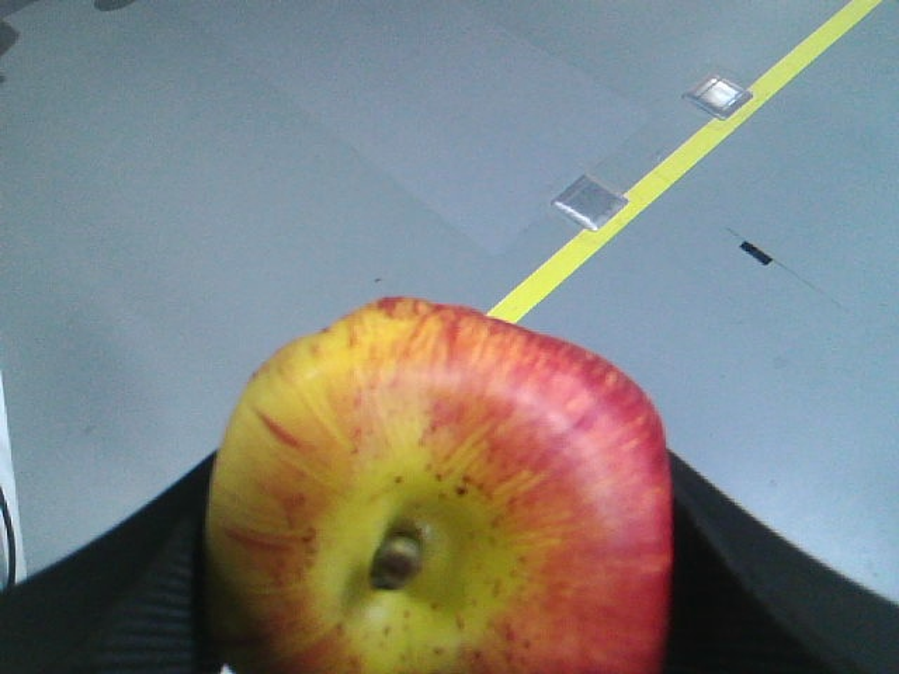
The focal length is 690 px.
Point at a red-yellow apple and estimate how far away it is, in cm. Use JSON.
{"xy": [436, 506], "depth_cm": 9.1}
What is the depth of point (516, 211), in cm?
143.7
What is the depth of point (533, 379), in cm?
9.2
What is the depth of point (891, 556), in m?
1.038
